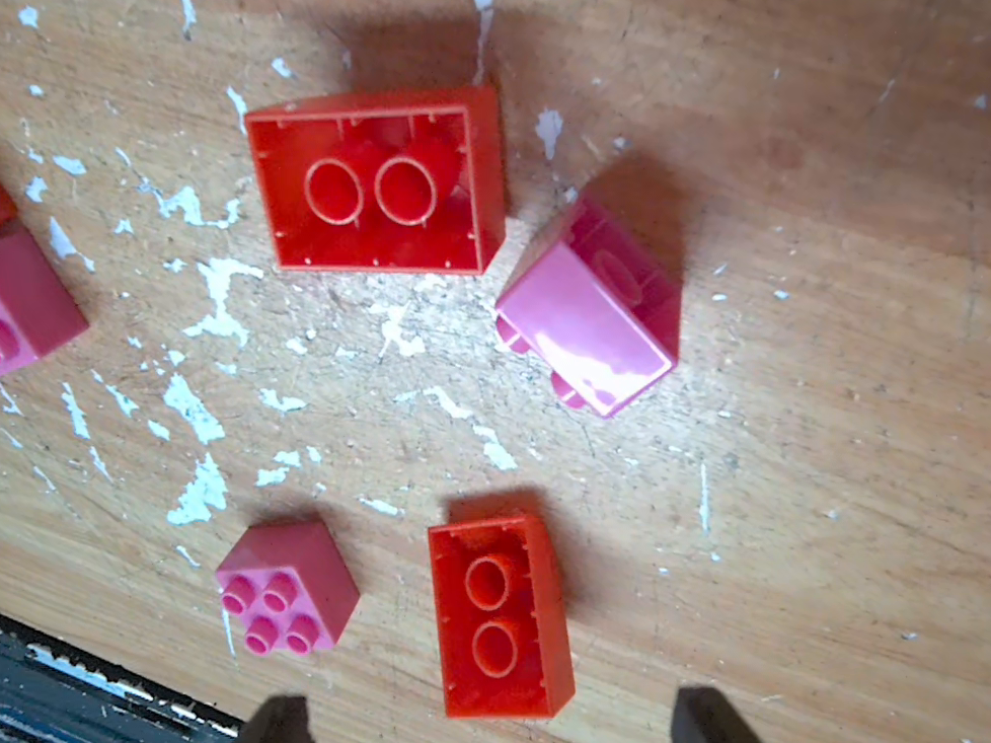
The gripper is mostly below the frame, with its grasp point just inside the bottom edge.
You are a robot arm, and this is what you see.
The side offset from the fingertips to the pink brick at (594, 317) works out to 2 cm right.
The picture puts the smaller red brick at (501, 612) at a depth of 19 cm.
Pointing the TCP at the pink brick at (594, 317) means moving it in the image up.
Looking through the camera, the pink brick at (594, 317) is about 13 cm away.
